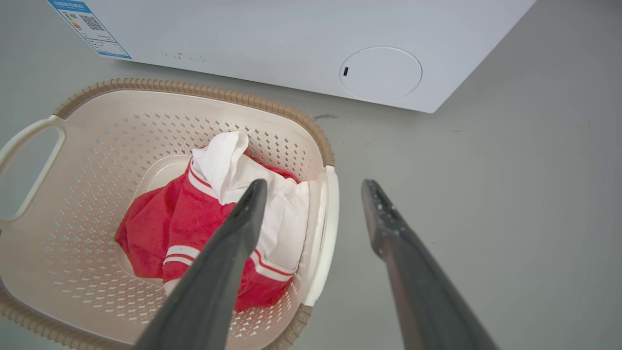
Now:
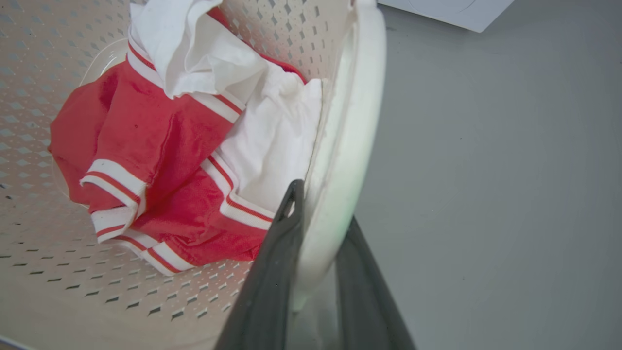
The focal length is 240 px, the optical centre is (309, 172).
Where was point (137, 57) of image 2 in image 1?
[196, 179]
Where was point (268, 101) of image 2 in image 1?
[277, 198]
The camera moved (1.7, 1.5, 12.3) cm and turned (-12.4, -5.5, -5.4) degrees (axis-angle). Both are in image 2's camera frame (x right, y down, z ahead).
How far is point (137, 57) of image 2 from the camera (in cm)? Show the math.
Match in image 1: (196, 179)
Lens distortion: small
Without the rotation = (196, 179) rotated by (12.4, 5.5, 5.4) degrees = (223, 118)
Disparity in x = 223 - 137 = 86 px
Pixels from centre = 223 - 309 = -86 px
Depth = (focal length * move right - pixels from centre * move ahead) / disparity = (240 * 1.7 - (-86) * 12.3) / 86 = (408 - (-1057.8)) / 86 = 1465.8 / 86 = 17.0 cm
